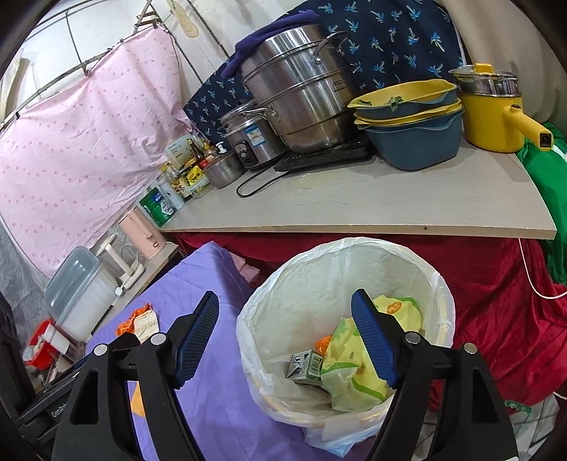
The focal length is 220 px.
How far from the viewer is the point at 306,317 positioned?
0.360 m

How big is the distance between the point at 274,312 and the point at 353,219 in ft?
0.604

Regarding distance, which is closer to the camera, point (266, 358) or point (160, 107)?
point (266, 358)

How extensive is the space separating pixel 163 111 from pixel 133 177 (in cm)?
43.3

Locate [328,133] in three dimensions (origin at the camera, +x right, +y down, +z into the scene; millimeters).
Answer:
(104, -250, 475)

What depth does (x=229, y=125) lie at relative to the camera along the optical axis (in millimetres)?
727

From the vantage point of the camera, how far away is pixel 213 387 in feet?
0.807

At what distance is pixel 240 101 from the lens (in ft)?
2.968

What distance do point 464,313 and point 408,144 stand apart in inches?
18.86

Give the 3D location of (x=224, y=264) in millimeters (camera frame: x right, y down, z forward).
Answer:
(-154, 67, 546)

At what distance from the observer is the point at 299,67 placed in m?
0.370

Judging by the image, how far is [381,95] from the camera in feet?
1.282

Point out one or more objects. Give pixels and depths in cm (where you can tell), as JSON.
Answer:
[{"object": "white-lined trash bin", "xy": [438, 297], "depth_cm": 17.7}, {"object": "yellow-green snack bag", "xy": [358, 376], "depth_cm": 19.6}, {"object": "small carton", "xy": [306, 365], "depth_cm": 25.8}, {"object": "green bag", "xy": [545, 184]}]

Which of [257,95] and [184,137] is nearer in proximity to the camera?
[257,95]

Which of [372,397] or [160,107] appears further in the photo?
[160,107]

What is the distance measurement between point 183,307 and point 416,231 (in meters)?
0.459

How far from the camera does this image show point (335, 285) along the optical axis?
0.353 metres

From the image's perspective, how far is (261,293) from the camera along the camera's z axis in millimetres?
301
